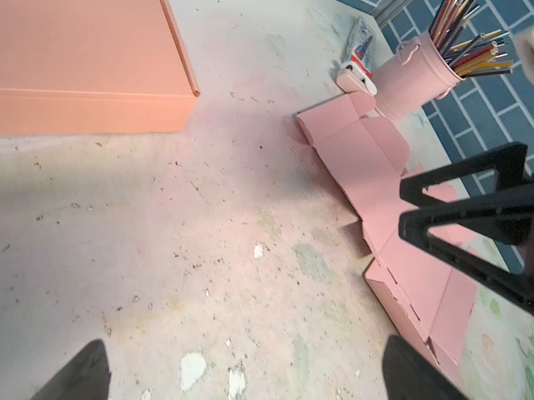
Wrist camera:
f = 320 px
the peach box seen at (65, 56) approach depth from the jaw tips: 15.7 centimeters
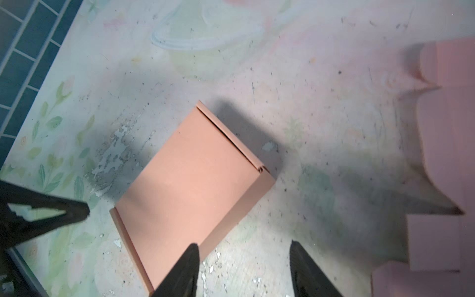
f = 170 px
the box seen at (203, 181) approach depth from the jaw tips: 7.1 centimeters
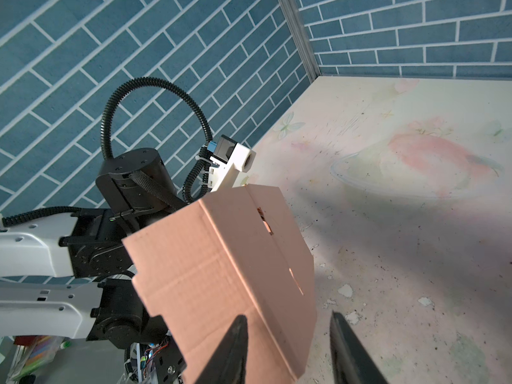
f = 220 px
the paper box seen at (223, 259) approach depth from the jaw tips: 1.7 centimeters
